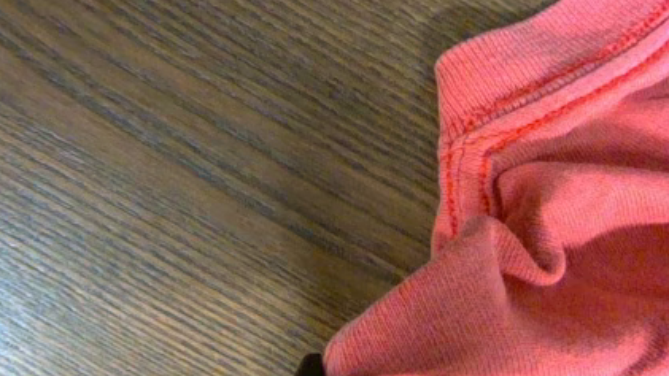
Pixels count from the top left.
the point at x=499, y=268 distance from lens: 11 cm
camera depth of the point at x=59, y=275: 12 cm
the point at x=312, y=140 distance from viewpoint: 12 cm
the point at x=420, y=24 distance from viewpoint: 12 cm
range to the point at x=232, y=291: 12 cm
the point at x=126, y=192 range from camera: 12 cm
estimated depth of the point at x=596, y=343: 11 cm
